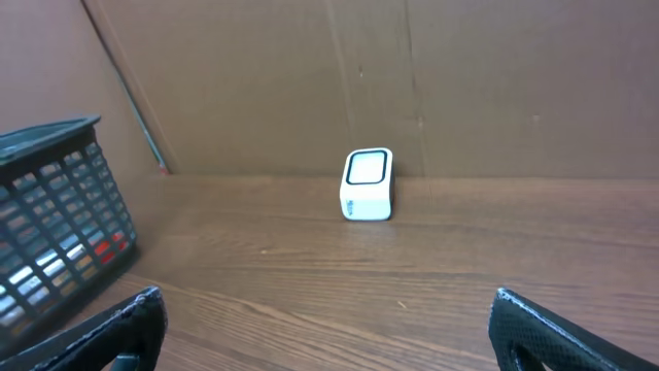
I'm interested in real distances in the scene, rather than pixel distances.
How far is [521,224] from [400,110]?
0.30 m

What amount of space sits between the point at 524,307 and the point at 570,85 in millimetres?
584

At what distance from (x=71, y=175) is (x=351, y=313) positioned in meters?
0.49

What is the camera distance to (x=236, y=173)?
956 millimetres

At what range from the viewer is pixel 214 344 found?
1.463ft

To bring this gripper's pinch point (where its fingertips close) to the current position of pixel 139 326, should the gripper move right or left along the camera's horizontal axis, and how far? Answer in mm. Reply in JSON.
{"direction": "left", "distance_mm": 46}

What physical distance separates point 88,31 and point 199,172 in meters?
0.50

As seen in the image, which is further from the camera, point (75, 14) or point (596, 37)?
point (75, 14)

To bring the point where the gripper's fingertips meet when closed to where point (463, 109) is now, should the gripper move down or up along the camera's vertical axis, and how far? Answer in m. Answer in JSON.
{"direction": "up", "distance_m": 0.170}

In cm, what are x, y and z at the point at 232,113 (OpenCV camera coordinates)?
(-24.1, -17.9, 85.4)

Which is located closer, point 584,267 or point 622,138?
point 584,267

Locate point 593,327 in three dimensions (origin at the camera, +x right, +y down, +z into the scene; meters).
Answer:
(0.286, 0.154, 0.354)

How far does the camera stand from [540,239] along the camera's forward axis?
478 millimetres

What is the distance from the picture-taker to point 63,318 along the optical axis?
53.5 centimetres

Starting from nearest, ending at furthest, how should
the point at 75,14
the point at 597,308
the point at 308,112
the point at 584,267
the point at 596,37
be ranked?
the point at 597,308 → the point at 584,267 → the point at 596,37 → the point at 308,112 → the point at 75,14

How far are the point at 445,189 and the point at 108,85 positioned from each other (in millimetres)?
1008

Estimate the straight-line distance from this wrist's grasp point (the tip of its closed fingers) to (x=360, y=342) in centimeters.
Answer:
34.6

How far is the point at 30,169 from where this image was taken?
0.48 metres

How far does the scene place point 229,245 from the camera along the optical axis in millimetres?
645

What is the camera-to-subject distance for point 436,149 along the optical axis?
0.67 metres

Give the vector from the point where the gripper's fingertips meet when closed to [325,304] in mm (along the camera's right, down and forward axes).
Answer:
(-1, 133, 369)

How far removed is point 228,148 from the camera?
3.029 feet

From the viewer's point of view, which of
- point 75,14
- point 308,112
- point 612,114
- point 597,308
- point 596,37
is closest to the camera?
point 597,308

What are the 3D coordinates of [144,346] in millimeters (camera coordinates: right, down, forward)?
(-46, 42, 84)

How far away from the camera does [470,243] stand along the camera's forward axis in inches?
19.82

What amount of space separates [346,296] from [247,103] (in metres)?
0.54
